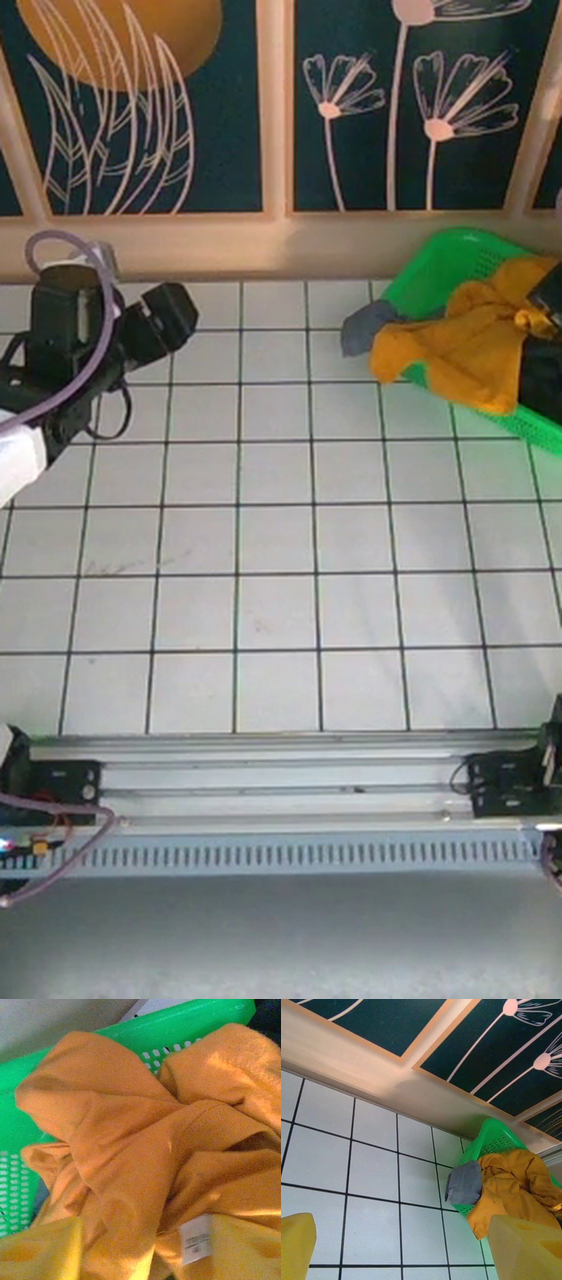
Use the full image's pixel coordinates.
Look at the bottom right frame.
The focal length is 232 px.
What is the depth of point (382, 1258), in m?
0.347
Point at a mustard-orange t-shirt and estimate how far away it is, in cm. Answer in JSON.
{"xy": [510, 1186], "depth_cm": 49.0}
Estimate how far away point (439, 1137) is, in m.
0.561
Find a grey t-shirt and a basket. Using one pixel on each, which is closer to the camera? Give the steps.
Grey t-shirt: at (463, 1183), depth ≈ 38.7 cm
Basket: at (494, 1136), depth ≈ 56.8 cm
Depths: 38.7 < 56.8
Closer: grey t-shirt
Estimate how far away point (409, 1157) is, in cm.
47.4
